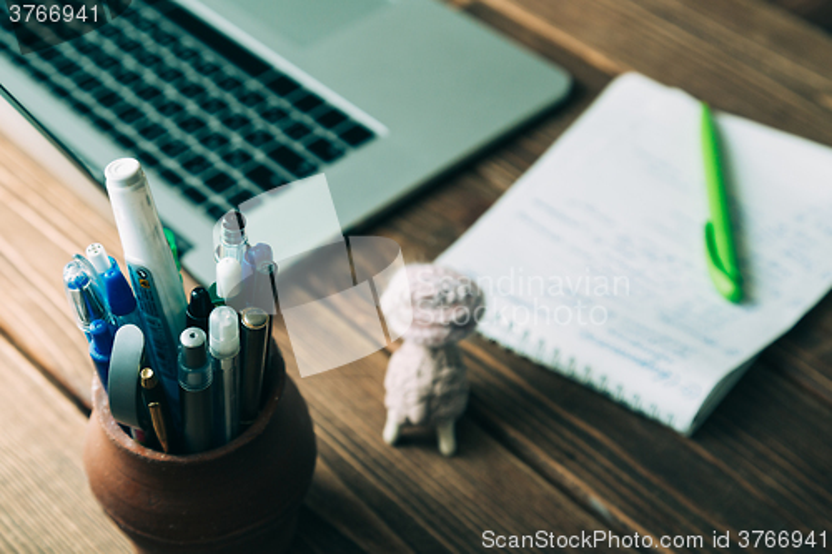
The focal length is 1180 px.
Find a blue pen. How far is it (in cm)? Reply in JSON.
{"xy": [85, 293], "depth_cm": 45.0}
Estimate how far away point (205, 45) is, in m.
0.739
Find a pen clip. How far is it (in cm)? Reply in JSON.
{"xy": [721, 270], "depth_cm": 64.9}
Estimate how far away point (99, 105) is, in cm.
69.7
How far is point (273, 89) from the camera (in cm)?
71.5
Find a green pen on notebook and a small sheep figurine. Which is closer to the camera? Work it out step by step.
Green pen on notebook: at (719, 218), depth ≈ 67.8 cm
Small sheep figurine: at (428, 350), depth ≈ 55.8 cm
Depths: 55.8 < 67.8
Answer: small sheep figurine
